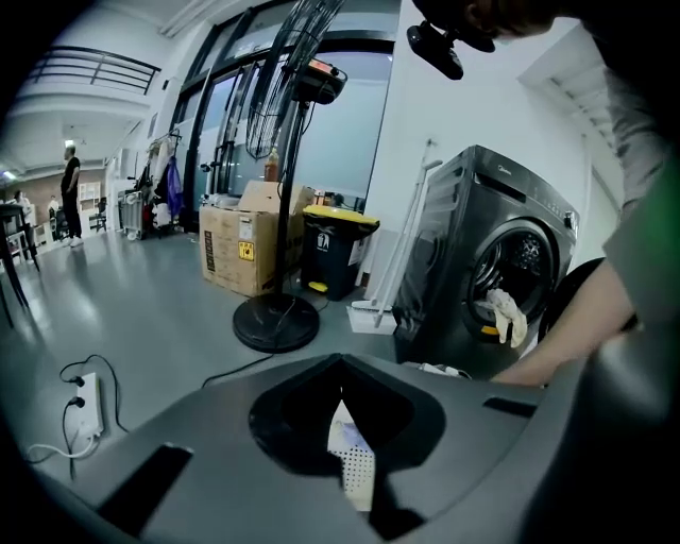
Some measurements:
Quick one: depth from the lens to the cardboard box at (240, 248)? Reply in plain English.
The cardboard box at (240, 248) is at a depth of 29.4in.

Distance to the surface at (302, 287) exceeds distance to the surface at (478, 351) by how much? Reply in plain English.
The additional distance from the camera to the surface at (302, 287), beyond the surface at (478, 351), is 25.2in.

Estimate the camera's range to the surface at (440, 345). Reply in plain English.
In camera coordinates, the surface at (440, 345) has a depth of 20.2in.

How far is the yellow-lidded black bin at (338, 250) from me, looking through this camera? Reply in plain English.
The yellow-lidded black bin at (338, 250) has a depth from the camera of 35.6in.

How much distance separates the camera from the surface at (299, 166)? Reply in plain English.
Seen from the camera, the surface at (299, 166) lies at a depth of 55.6in.

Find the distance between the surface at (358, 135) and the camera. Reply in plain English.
The surface at (358, 135) has a depth from the camera of 47.0in.

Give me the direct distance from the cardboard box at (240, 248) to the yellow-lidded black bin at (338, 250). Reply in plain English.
The actual distance between the cardboard box at (240, 248) and the yellow-lidded black bin at (338, 250) is close to 20.8in.

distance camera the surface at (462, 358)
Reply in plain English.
Seen from the camera, the surface at (462, 358) lies at a depth of 19.9in.

